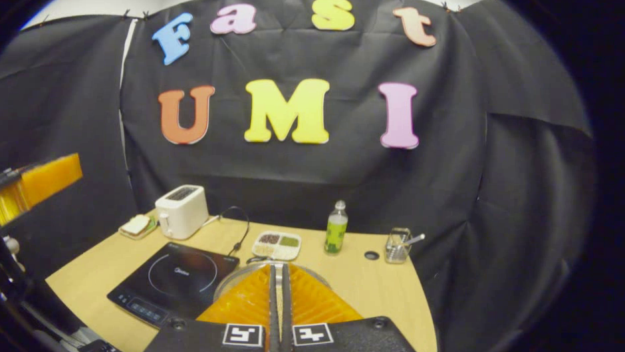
How far are the spot at [304, 202] and the spot at [409, 173] from each other, in mm? Tell me briefly. Around 479 mm.
At what distance from the camera does the spot at [304, 202] appear, in mm? Tell me briefly. Around 921 mm.
In three-dimensional space, how far apart are the spot at [114, 134] and the spot at [443, 199], in mm? Tell me briefly. My estimate is 1606 mm.
